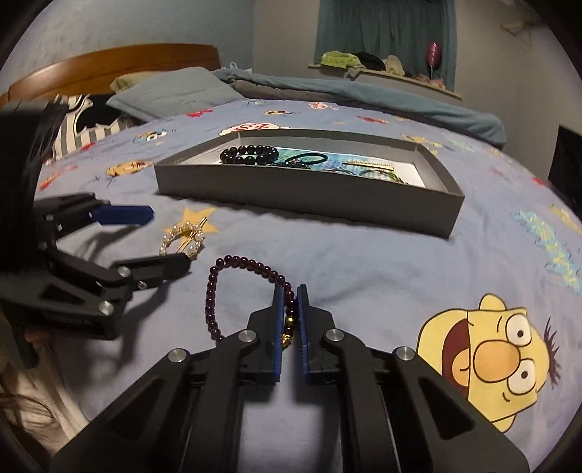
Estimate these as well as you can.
Depth reading at the tray at 309,197? Report lengths in cm.
16.3 cm.

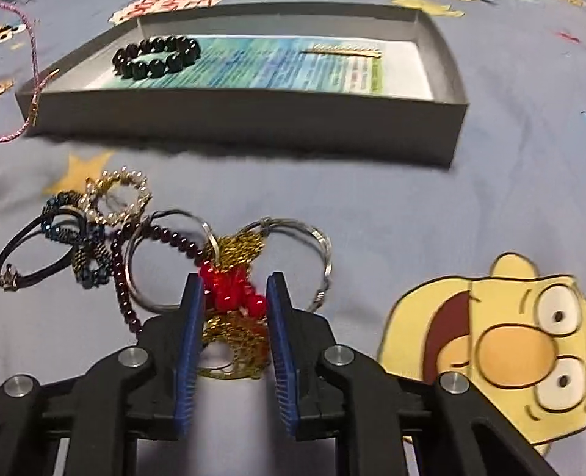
Depth reading at the tray at 444,88? Report lengths in cm.
20.3 cm.

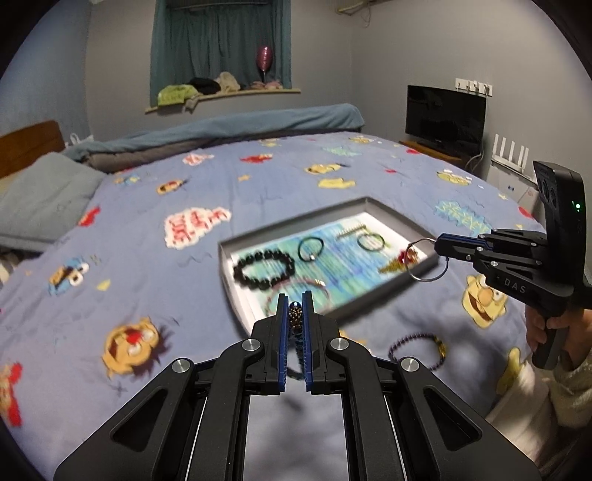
Depth reading at the spot at 172,92? Report lengths in cm.
156.9 cm.

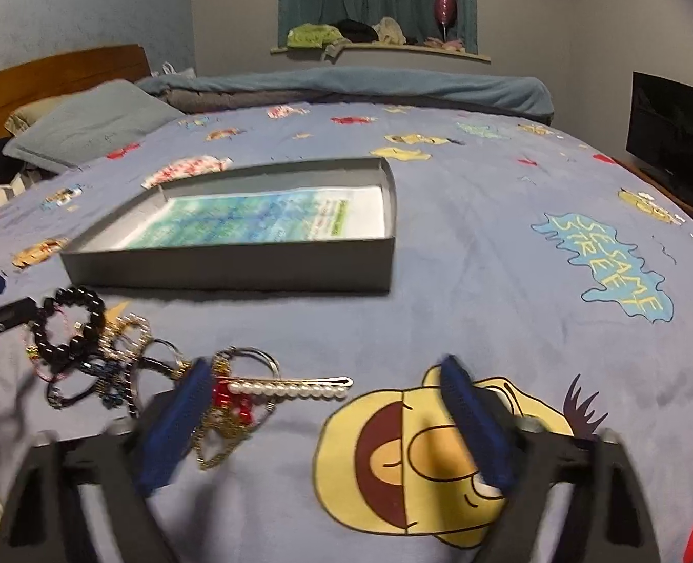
Depth reading at the pearl hair clip at 296,389? Report lengths in cm.
14.3 cm.

